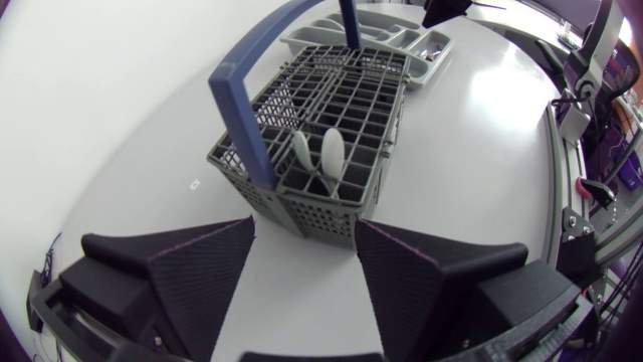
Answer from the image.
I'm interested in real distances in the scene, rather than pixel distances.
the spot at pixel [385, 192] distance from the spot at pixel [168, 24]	67.7 centimeters
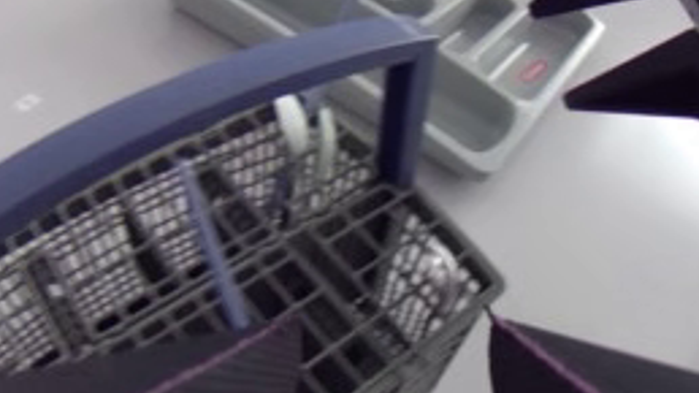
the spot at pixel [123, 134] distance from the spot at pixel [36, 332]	11.7 centimeters
